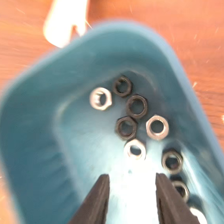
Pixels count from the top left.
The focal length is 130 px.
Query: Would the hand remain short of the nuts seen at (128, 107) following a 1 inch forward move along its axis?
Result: Yes
